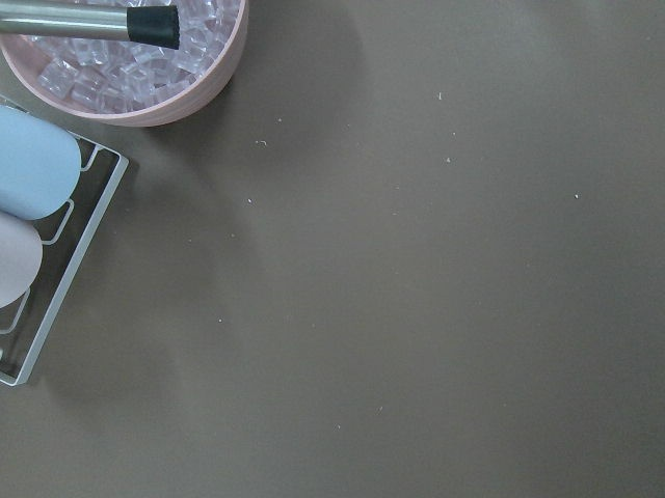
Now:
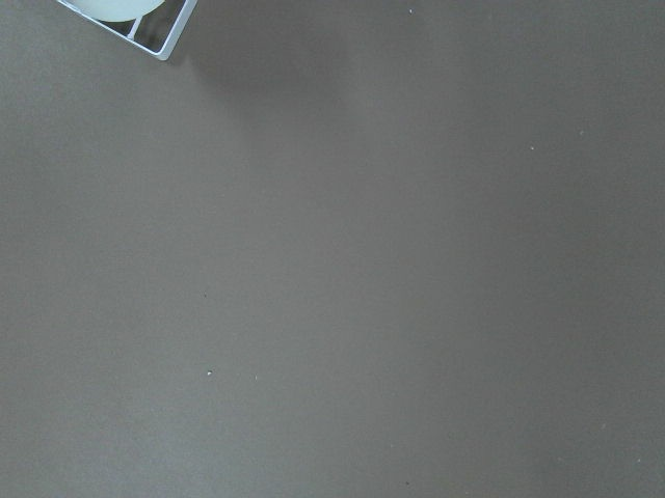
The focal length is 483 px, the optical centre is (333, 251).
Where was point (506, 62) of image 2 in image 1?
[304, 354]
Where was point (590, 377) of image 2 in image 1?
out of view
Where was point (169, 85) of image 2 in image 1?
[28, 403]
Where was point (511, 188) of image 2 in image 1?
[324, 466]
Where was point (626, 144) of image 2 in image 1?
[422, 415]
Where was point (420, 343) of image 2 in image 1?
out of view
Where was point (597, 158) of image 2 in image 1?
[398, 430]
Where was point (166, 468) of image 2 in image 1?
out of view
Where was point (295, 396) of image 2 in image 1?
out of view
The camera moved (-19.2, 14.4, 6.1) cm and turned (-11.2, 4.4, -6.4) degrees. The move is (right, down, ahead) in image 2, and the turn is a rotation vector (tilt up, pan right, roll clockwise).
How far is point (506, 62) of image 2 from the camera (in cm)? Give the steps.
In image 1: (304, 354)
Lens distortion: small
With the camera's turn undone = (304, 354) rotated by (11.2, -4.4, 6.4) degrees = (262, 253)
Parallax in x = 262 − 506 = -244 px
Pixels from centre = 262 − 333 = -71 px
Depth = (focal length × move right − pixels from centre × move ahead) ÷ parallax = (483 × (-19.2) − (-71) × 6.1) ÷ (-244) = (-9273.6 − (-433.1)) ÷ (-244) = -8840.5 ÷ (-244) = 36.2 cm
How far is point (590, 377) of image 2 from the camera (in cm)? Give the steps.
In image 1: out of view, so can't triangulate
Depth by eye ≈ 38.4 cm
